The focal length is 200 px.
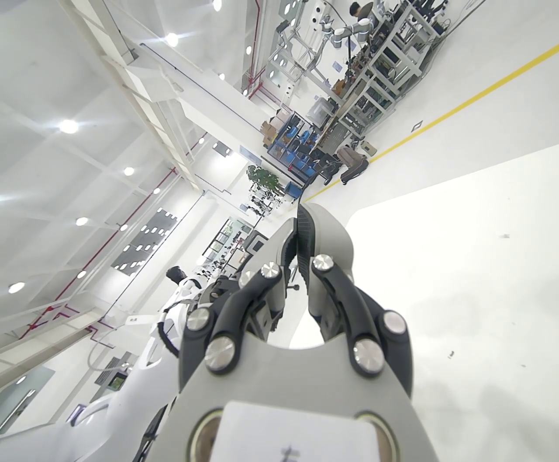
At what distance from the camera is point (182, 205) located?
7.150m

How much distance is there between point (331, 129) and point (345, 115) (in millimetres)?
398

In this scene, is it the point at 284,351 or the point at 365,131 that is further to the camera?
the point at 365,131

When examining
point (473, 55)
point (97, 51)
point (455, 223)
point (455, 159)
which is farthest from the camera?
point (97, 51)

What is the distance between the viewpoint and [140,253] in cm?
643.9

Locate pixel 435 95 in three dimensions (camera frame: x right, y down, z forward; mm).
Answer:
(1679, -1453, 2353)

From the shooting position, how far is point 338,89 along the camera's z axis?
3.980 meters

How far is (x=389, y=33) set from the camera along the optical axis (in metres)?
3.025

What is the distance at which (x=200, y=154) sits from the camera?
280.69 inches

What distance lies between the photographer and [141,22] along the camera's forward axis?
161.92 inches

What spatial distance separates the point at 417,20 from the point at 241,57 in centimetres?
499.4

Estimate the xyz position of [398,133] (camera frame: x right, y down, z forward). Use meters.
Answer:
(1.374, -1.106, 2.596)

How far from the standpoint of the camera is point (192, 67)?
4.773 metres

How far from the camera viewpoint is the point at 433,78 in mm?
2658

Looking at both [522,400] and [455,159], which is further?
[455,159]

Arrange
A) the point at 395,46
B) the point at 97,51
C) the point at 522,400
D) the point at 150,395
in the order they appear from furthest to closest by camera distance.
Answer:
the point at 97,51
the point at 395,46
the point at 150,395
the point at 522,400

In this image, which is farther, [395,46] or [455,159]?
[395,46]

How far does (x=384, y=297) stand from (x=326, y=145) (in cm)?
399.6

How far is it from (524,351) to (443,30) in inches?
192.35

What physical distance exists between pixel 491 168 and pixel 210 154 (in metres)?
7.947

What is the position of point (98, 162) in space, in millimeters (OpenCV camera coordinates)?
(-5052, -1371, 4964)

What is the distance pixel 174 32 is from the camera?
4693 millimetres

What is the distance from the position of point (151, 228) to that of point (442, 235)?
26.996 ft
